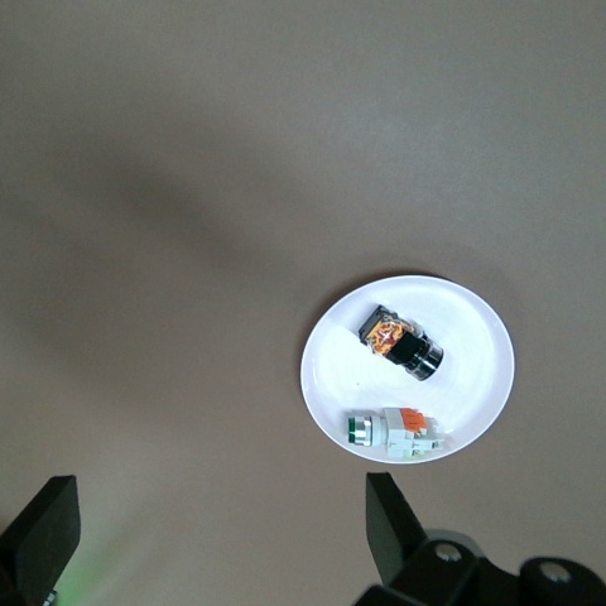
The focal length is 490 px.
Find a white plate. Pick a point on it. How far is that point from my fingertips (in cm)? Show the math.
Where the fingertips would meet: at (222, 482), depth ≈ 16.4 cm
White plate: at (347, 381), depth ≈ 45.6 cm
Ahead = object depth - fingertip depth = 45.6 - 16.4 = 29.2 cm
Right of the fingertips ≈ 9.8 cm
Down from the fingertips ≈ 1.2 cm
Total distance = √(ahead² + right² + down²) = √(29.2² + 9.8² + 1.2²) = 30.8 cm
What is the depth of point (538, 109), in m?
0.371
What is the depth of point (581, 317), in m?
0.418
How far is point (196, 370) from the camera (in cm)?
47.2
